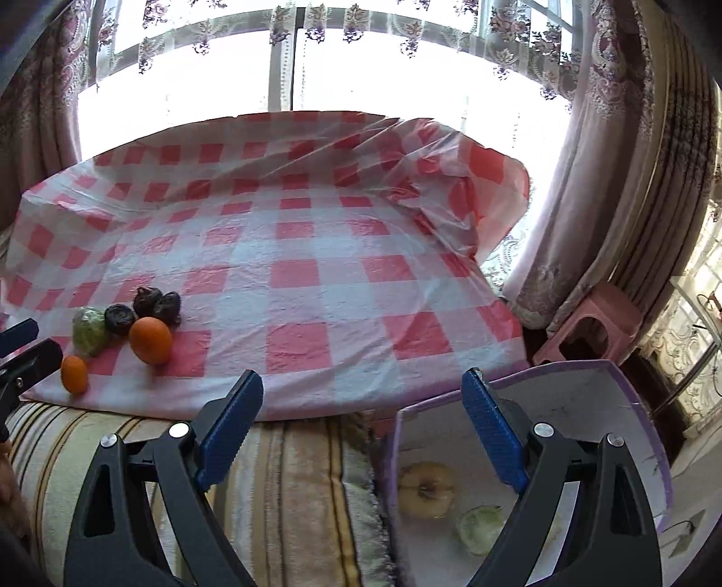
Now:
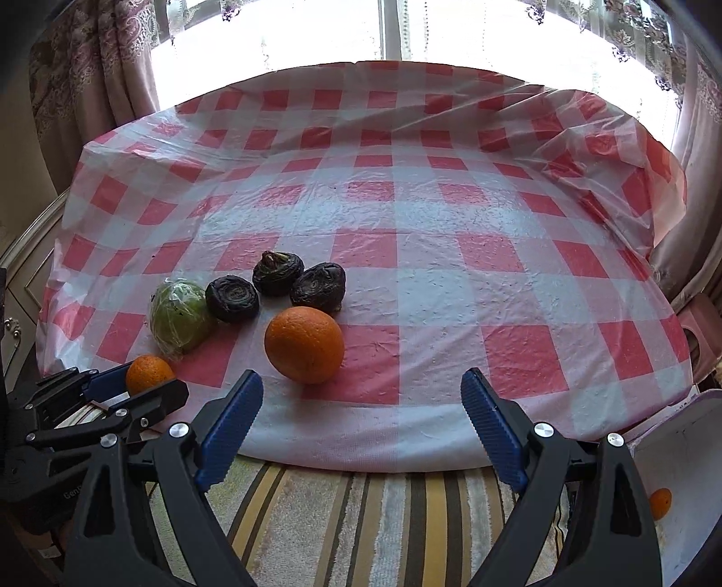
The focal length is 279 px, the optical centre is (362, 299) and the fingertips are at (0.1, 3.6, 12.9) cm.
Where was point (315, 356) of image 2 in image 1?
[148, 345]
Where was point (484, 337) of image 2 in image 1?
[268, 333]
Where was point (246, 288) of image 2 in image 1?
[127, 312]
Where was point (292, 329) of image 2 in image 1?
[139, 329]
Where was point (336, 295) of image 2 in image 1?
[173, 312]
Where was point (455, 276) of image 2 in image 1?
[259, 294]
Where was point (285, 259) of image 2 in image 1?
[150, 291]
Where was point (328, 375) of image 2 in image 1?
[162, 359]
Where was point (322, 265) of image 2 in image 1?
[168, 293]
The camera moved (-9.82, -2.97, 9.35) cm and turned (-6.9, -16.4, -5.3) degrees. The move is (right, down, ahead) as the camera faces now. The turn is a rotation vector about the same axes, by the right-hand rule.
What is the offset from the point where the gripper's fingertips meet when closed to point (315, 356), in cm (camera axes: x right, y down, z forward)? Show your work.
Same point in image 1: (148, 345)
Lens distortion: too large to triangulate
Estimated depth: about 13.5 cm
Right of the camera = (x - centre x) * depth / focal length = (315 - 362) * 13.5 / 279 = -2.3 cm
Down from the camera = (y - centre y) * depth / focal length = (356 - 299) * 13.5 / 279 = 2.8 cm
From the fingertips = (right, down, depth) - fingertips = (-2.3, 2.8, 13.5) - (0.1, 3.6, 12.9) = (-2.4, -0.8, 0.6) cm
Between the fingers? maybe
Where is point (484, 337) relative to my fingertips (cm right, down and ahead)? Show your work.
Same point in image 1: (268, 333)
Lens distortion: too large to triangulate
Estimated depth: about 17.3 cm
Right of the camera: about 8.2 cm
Down from the camera: about 2.5 cm
From the fingertips = (right, down, depth) - fingertips = (8.2, 2.5, 17.3) - (0.1, 3.6, 12.9) = (8.1, -1.1, 4.4) cm
Between the fingers? no
